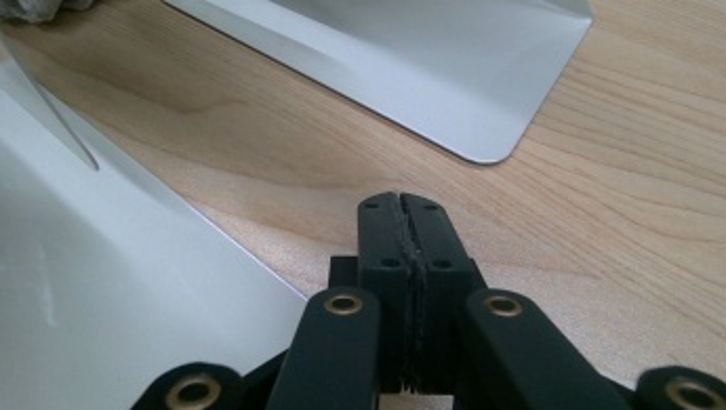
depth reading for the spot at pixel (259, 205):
5 inches
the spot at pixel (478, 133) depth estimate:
5 inches
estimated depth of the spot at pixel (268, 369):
3 inches
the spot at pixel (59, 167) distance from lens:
5 inches
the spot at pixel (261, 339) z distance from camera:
4 inches
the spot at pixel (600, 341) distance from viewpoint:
4 inches
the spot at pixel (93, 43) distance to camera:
6 inches
